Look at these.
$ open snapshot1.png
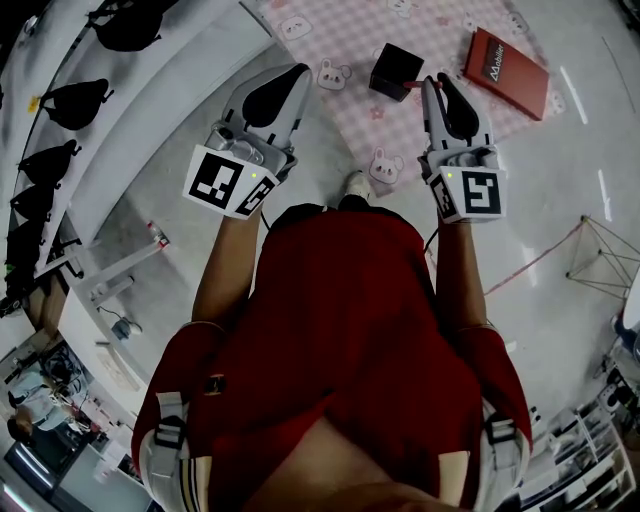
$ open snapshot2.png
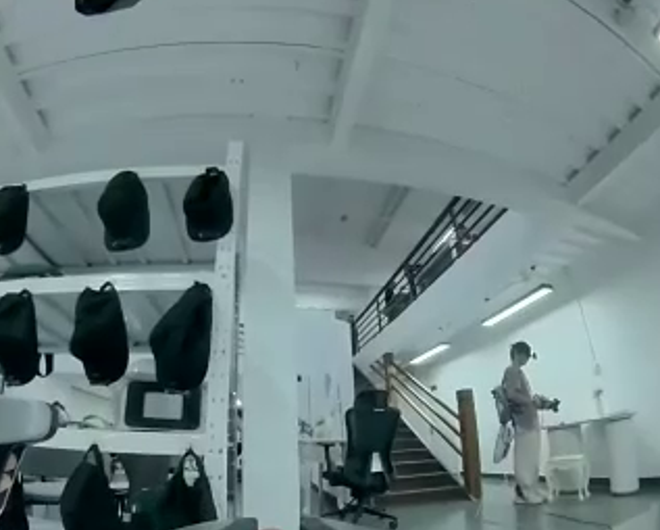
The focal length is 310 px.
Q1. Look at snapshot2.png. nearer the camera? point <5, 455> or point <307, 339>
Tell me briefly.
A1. Of point <5, 455> and point <307, 339>, the lower depth value goes to point <5, 455>.

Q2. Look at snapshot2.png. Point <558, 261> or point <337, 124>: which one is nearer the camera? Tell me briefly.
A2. From the camera's viewpoint, the closer of point <558, 261> and point <337, 124> is point <337, 124>.

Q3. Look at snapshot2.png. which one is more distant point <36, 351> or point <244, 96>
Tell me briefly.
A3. When point <36, 351> and point <244, 96> are compared by camera distance, the farther is point <244, 96>.

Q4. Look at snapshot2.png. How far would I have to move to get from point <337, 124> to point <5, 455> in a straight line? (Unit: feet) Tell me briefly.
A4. Between point <337, 124> and point <5, 455>, the distance is 6.9 feet.

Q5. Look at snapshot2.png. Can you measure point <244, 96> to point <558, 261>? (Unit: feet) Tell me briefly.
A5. The direct distance between point <244, 96> and point <558, 261> works out to 13.0 feet.

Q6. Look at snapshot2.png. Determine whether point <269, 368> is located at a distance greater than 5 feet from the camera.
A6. no

